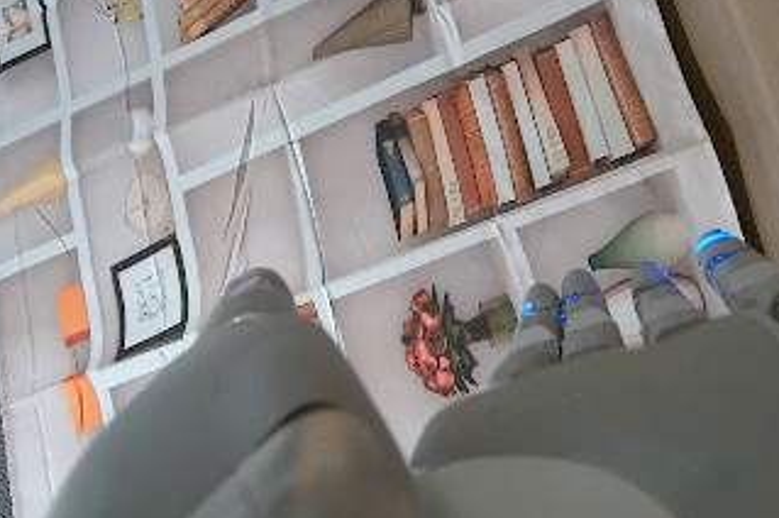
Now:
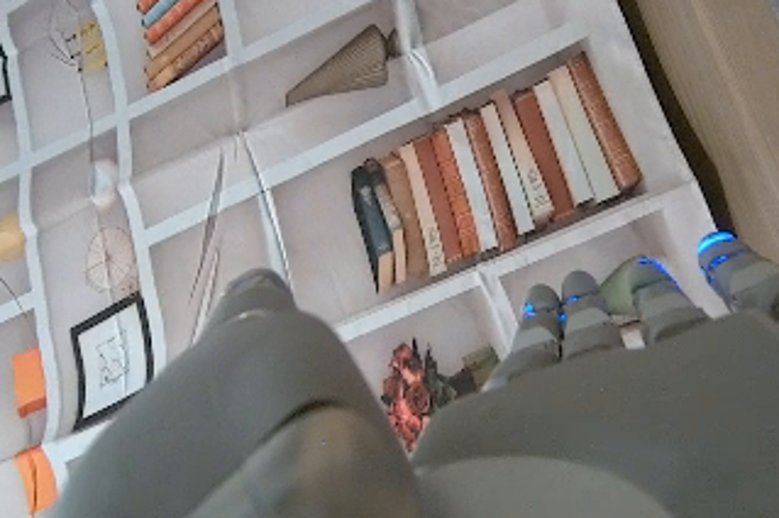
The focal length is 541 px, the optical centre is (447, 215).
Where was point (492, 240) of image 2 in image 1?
[509, 194]
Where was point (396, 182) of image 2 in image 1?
[419, 135]
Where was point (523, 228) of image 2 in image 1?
[541, 182]
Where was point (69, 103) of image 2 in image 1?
[106, 53]
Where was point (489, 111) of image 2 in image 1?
[511, 68]
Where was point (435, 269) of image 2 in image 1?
[455, 220]
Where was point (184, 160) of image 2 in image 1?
[216, 109]
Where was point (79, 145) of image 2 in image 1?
[116, 93]
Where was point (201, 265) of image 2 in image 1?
[233, 209]
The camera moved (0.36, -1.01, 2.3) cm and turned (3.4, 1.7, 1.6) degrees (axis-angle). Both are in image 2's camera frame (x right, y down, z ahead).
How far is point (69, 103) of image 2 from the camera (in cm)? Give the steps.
Same point in image 1: (106, 53)
Lens distortion: small, but non-square pixels can throw off triangulation
Depth by eye ≈ 65.9 cm
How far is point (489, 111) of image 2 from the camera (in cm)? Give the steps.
Same point in image 1: (511, 68)
Lens distortion: small, but non-square pixels can throw off triangulation
Depth by eye ≈ 51.8 cm
